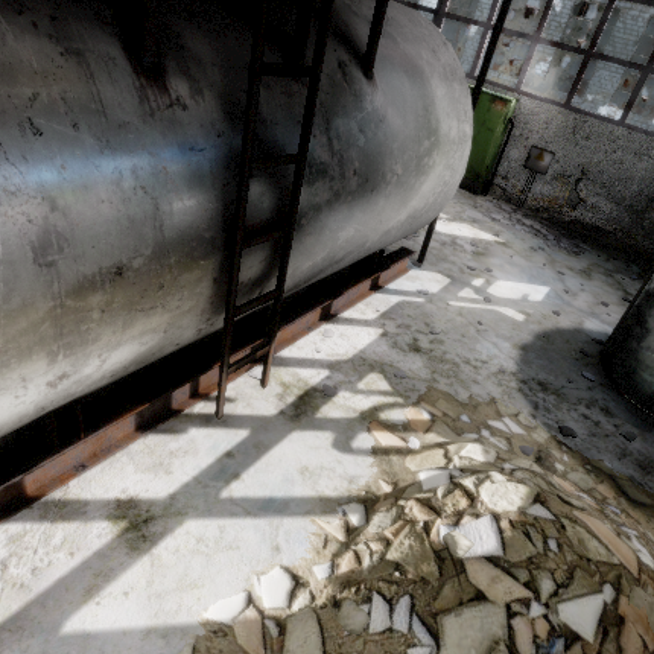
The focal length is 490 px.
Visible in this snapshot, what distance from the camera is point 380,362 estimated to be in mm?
6063

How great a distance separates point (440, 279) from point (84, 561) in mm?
6478

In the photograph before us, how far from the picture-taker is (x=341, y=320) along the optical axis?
6.67m

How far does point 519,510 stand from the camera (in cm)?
362

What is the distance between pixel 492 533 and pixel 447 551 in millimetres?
344

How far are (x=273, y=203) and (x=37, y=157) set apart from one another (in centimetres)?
172

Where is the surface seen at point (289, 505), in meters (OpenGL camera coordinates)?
(-0.30, -1.51, -4.21)

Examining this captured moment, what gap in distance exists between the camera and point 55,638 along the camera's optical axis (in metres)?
3.19

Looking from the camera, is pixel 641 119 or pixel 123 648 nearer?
pixel 123 648

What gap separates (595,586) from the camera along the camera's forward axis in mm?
3167

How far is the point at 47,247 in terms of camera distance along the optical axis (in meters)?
2.57

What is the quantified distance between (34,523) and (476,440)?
3.86 m

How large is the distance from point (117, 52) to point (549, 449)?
5.33 m

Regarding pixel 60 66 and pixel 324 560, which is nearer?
pixel 60 66

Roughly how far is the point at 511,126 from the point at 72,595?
12704 mm

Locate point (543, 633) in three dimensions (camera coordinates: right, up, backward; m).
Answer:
(1.37, -1.92, -3.02)

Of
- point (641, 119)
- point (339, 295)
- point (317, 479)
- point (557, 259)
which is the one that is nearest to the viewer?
point (317, 479)

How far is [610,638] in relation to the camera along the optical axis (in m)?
2.99

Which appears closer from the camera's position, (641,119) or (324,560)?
(324,560)

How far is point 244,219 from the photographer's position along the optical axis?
349 cm

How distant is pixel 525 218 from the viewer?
11933 mm

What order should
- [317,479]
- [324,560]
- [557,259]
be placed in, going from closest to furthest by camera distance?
1. [324,560]
2. [317,479]
3. [557,259]

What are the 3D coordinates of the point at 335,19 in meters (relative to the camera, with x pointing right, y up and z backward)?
(0.09, 2.94, -4.56)
